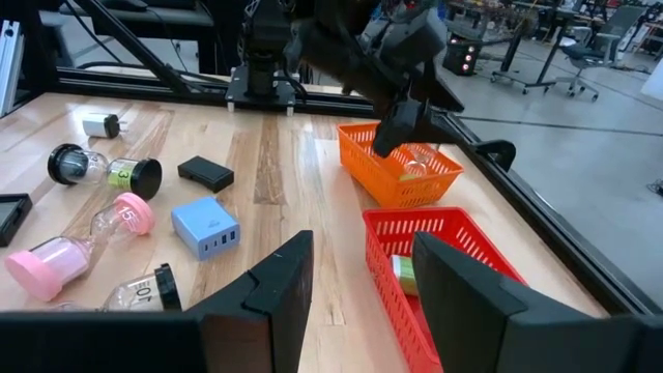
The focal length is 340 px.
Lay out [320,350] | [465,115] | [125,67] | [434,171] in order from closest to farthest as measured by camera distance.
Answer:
[320,350] < [434,171] < [125,67] < [465,115]

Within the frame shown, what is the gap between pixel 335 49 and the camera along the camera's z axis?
34.0cm

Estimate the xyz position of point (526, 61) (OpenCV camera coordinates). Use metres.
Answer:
(3.046, -1.961, 5.210)

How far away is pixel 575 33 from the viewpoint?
461.5 centimetres

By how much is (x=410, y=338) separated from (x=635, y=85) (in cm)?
658.2

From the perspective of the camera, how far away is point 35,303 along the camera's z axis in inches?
10.25

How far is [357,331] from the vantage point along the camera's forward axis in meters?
0.281

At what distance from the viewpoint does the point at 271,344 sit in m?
0.061

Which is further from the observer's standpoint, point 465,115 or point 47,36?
point 465,115

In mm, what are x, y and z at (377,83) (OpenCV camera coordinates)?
(49, -111, 359)

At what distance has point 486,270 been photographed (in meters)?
0.076

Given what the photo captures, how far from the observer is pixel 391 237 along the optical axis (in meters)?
0.342

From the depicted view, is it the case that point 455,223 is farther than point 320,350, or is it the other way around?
point 455,223

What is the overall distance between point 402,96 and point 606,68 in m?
6.465

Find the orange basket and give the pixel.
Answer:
(398, 172)

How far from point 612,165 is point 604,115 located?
5.163 ft

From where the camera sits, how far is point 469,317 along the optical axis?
0.230 feet

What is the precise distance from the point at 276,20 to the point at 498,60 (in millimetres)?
5428
